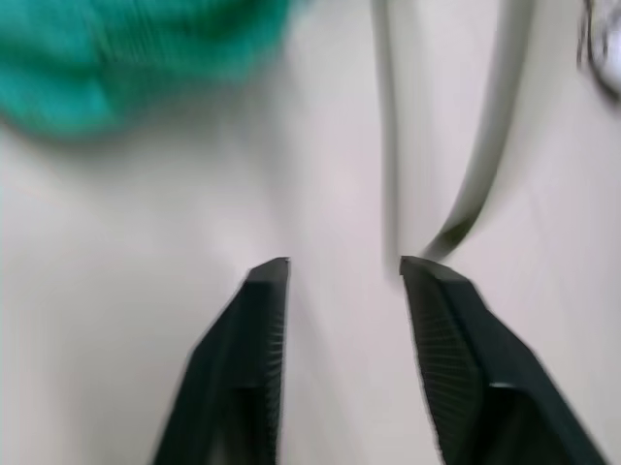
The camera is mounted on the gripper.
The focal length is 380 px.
estimated 3D distance, the spot at pixel x=440, y=425 to the spot at pixel x=441, y=307:
2.3 cm
estimated 3D distance, the spot at pixel x=294, y=183 to the spot at pixel x=63, y=145:
9.2 cm
estimated 3D distance, the spot at pixel x=187, y=369 to the spot at pixel x=479, y=320:
5.1 cm
the spot at pixel x=440, y=425 distance from lens:
7.3 cm
the spot at pixel x=63, y=145 or the spot at pixel x=294, y=183 nearer camera:
the spot at pixel x=63, y=145
